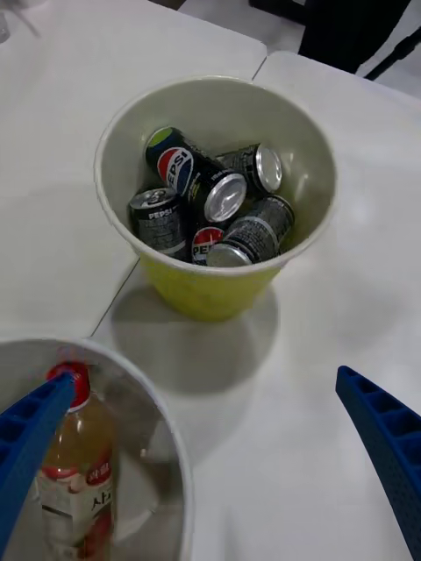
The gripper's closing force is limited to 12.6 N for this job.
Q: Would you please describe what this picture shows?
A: A yellow-green bucket holding several dark drink cans stands on a white table, with a white container holding a bottle in the foreground and blue gripper fingers at the edges.
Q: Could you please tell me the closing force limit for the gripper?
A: 12.6 N
Q: Now find how far the surface at (373, 160) is from the surface at (187, 181). Use cm.
A: Roughly 40.9 centimeters in a straight line.
Q: In this picture, how far from the camera is the surface at (185, 326), in cm?
A: It's roughly 46.7 centimeters from the lens.
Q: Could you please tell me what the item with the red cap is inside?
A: A white round container
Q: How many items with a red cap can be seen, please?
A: One
